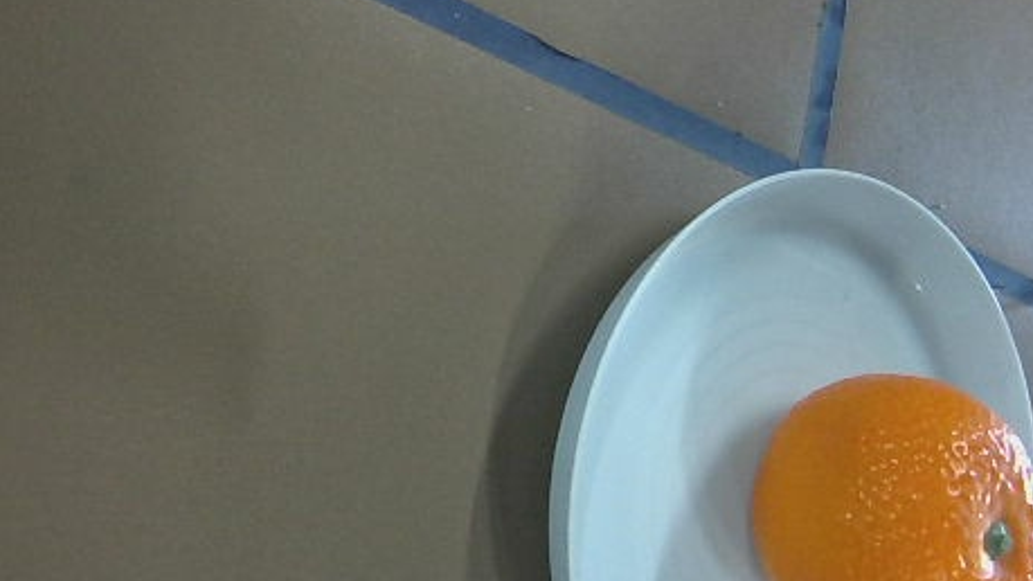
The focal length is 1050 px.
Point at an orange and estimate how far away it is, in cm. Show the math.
Position in the image: (894, 523)
Endpoints: (763, 566), (1026, 486)
Size in the image = √((1026 − 763)² + (566 − 486)²) = 275 px
Real size ≈ 7.2 cm
Depth = focal length × real size / size in the image = 1050 × 7.2 / 275 = 27.5 cm
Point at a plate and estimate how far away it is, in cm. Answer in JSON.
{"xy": [678, 460], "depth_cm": 28.2}
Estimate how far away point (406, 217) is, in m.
0.247
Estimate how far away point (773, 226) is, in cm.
29.4
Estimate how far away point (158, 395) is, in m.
0.216
